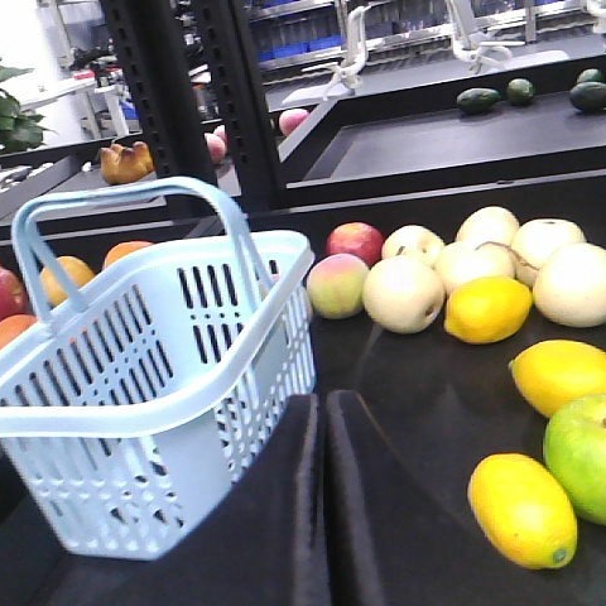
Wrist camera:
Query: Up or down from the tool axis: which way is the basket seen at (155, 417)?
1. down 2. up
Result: 1
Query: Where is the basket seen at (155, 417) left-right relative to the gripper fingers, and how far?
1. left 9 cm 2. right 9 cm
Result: 1
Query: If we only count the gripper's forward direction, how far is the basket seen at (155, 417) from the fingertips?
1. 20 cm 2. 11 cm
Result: 1
